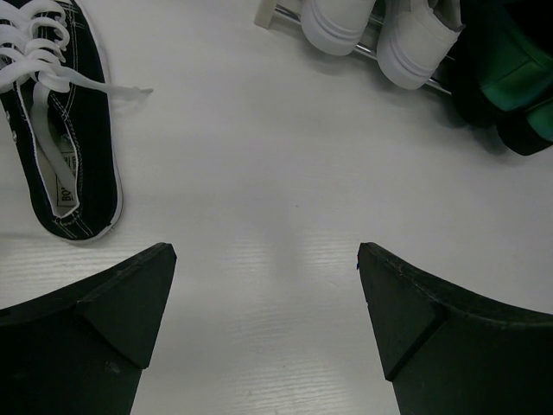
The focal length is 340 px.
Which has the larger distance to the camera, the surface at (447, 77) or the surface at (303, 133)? the surface at (447, 77)
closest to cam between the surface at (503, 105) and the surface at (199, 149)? the surface at (199, 149)
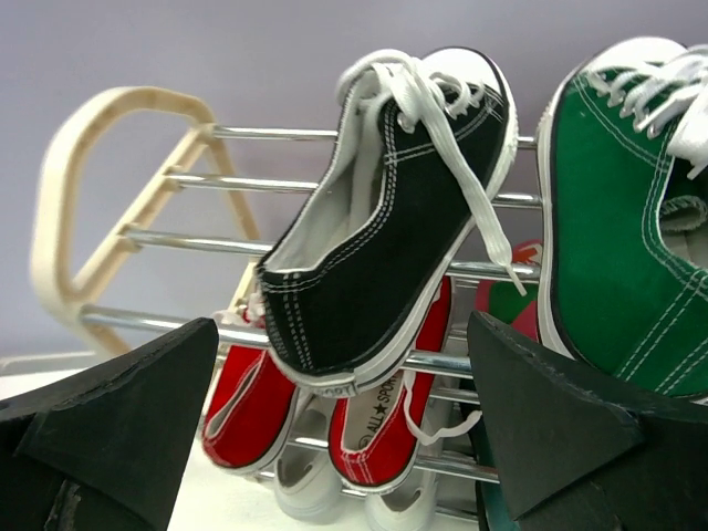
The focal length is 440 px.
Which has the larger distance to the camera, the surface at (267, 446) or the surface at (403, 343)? the surface at (267, 446)
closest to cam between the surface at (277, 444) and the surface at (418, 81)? the surface at (418, 81)
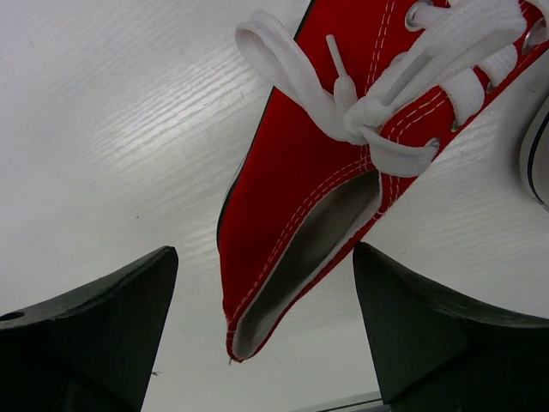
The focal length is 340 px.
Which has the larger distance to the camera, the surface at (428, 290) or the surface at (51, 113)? the surface at (51, 113)
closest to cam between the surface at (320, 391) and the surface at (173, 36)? the surface at (173, 36)
